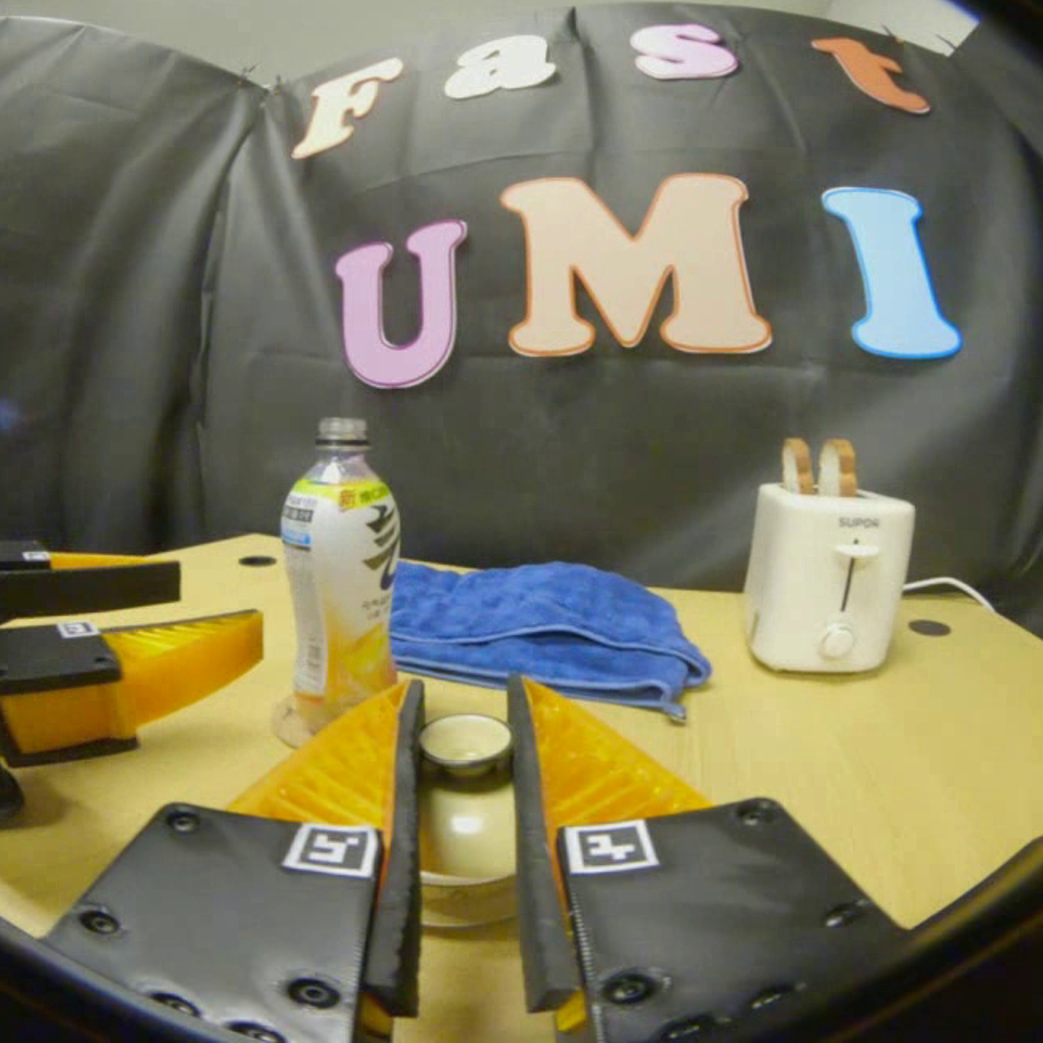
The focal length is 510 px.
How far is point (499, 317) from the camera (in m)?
0.789
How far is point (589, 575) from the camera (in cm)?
50.2
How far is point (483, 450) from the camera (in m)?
0.821
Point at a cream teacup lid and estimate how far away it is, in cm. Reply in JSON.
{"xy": [466, 827], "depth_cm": 8.8}
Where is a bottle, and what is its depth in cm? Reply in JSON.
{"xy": [338, 579], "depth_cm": 25.1}
